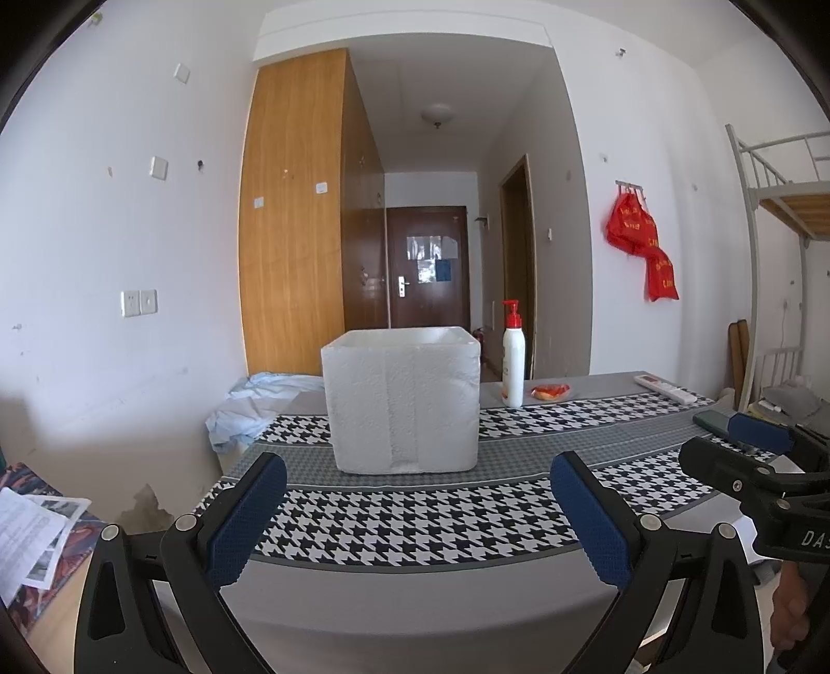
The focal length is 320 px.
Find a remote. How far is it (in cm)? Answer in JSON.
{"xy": [681, 396], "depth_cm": 49.5}
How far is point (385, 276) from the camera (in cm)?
370.6
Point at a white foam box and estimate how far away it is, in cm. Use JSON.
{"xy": [402, 392], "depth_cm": 35.6}
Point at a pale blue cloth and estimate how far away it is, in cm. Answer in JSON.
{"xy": [260, 396], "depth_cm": 139.8}
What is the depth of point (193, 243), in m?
1.080
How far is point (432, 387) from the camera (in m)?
0.355
